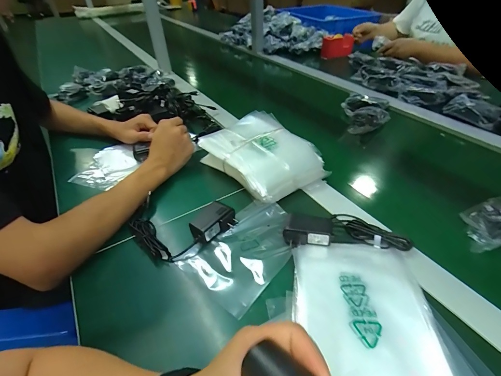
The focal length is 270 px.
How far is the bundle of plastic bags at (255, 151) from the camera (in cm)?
55.2
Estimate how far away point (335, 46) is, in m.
1.135
